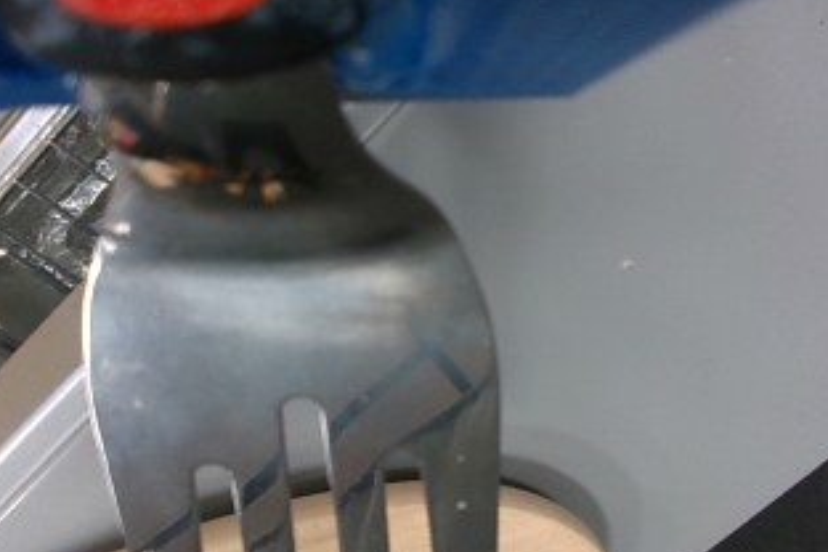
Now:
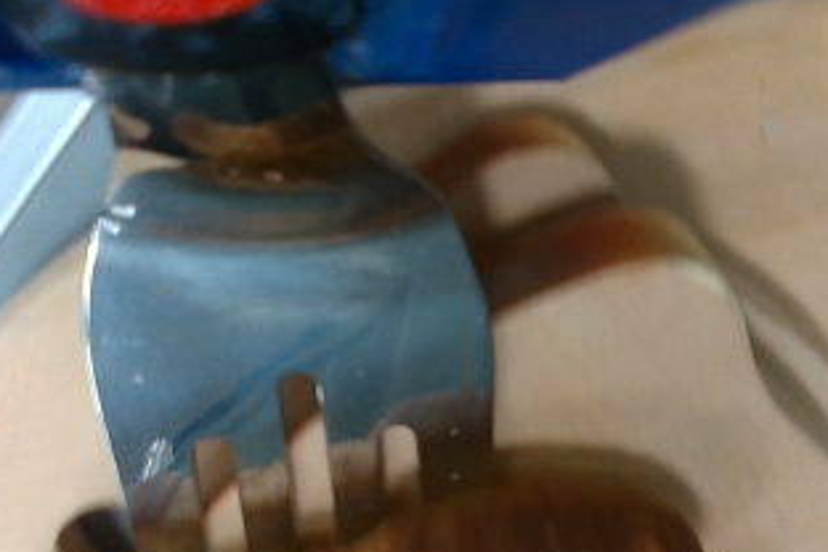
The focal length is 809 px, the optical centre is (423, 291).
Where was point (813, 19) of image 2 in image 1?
[407, 507]
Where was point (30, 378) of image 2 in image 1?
out of view
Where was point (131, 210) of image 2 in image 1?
moved
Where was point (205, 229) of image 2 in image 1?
moved
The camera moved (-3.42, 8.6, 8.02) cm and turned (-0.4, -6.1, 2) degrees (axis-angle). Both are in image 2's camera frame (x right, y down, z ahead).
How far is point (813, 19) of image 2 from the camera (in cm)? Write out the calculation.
Match in image 1: (407, 507)
Lens distortion: small
Corrected for the turn = (407, 507) rotated by (0.4, 6.1, -2) degrees = (501, 501)
Disparity in y = 501 - 19 = 482 px
Pixels from centre = 501 - 291 = 210 px
Depth = (focal length × move down - pixels from centre × move ahead) / disparity = (809 × 8.6 - 210 × 8.02) / 482 = (6957.4 - 1684.2) / 482 = 5273.2 / 482 = 10.9 cm
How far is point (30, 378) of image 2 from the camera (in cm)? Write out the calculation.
Match in image 1: out of view, so can't triangulate
Depth ≈ 11.9 cm
